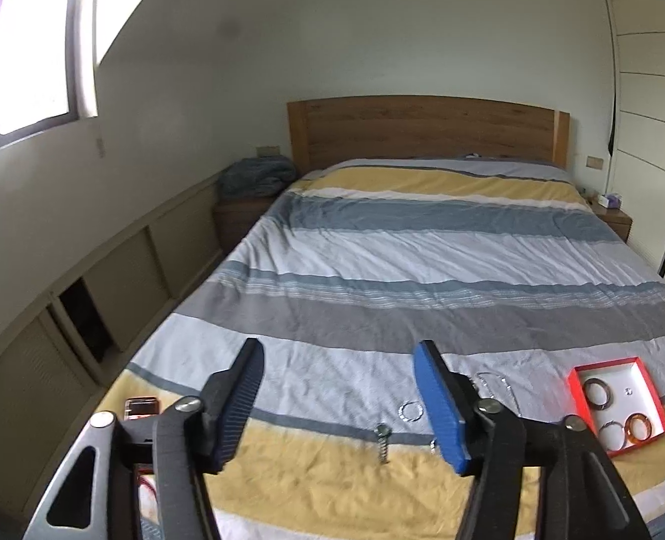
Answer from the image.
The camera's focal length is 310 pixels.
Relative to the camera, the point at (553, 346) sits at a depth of 533mm.
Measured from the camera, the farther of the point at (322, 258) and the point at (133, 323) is the point at (133, 323).
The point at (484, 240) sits 976mm from the camera.
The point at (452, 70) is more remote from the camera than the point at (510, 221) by 388mm.
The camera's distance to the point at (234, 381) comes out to 95mm.
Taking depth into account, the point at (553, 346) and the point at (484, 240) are 523mm apart.
